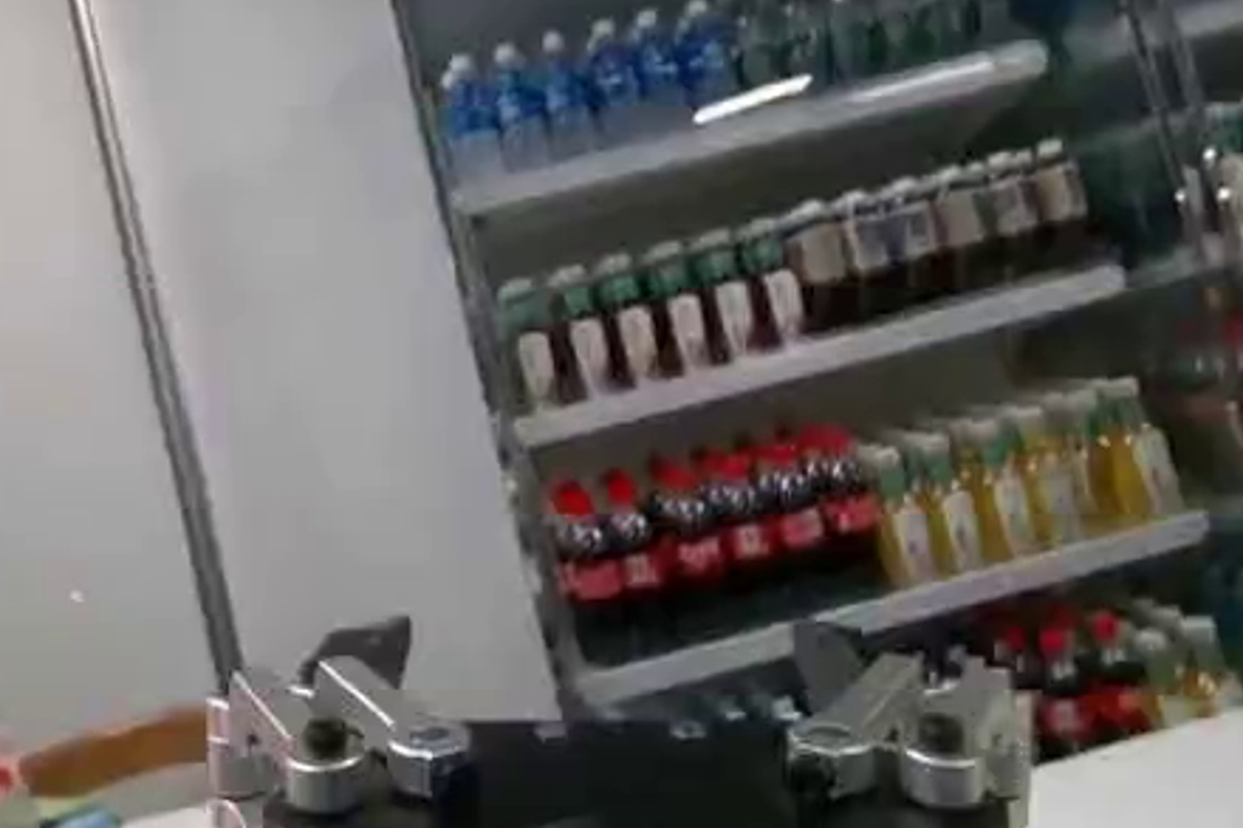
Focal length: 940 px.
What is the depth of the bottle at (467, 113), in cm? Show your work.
Physical size ≈ 18.1 cm
Edges: (458, 55), (479, 180)
Size in the image = √((479 - 458)² + (180 - 55)²) = 127 px
Distance from the camera = focal length · physical size / size in the image = 940 · 18.1 / 127 = 134.0 cm
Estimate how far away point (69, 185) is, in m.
1.858
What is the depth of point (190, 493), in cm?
182.9
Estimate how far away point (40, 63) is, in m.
1.869
